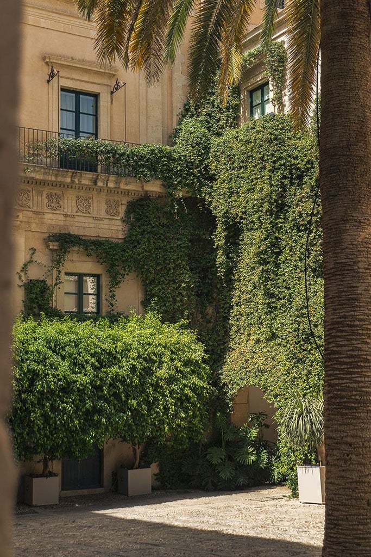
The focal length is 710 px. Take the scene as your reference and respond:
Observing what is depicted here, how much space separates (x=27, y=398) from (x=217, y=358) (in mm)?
6432

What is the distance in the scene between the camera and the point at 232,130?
19938mm

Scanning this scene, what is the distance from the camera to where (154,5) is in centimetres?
1209

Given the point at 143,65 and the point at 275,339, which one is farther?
the point at 275,339

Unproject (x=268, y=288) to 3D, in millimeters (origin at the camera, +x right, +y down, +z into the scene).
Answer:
(2137, 260, 18422)

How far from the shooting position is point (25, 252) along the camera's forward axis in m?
18.6

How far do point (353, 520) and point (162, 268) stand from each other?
1376 centimetres

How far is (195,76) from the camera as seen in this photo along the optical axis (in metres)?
13.2

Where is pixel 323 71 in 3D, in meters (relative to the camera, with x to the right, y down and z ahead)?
(1.51, -2.26, 7.79)

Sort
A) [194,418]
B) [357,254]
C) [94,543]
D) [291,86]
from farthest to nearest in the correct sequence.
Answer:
1. [194,418]
2. [291,86]
3. [94,543]
4. [357,254]

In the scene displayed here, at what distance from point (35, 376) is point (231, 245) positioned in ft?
22.9

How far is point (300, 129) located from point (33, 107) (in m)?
8.73

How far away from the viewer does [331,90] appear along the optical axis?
7.56 metres

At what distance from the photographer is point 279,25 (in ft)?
64.2

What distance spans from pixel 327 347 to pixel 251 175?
12.2 m

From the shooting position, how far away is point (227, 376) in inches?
763

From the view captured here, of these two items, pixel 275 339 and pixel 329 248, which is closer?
pixel 329 248

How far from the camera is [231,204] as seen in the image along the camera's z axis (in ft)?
64.0

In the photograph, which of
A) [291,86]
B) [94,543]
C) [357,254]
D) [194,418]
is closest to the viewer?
[357,254]

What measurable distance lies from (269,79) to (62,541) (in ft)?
43.6

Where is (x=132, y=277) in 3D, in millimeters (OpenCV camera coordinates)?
(-1495, -38, 19984)

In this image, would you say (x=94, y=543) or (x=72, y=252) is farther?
(x=72, y=252)

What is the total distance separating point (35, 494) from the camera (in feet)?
54.1
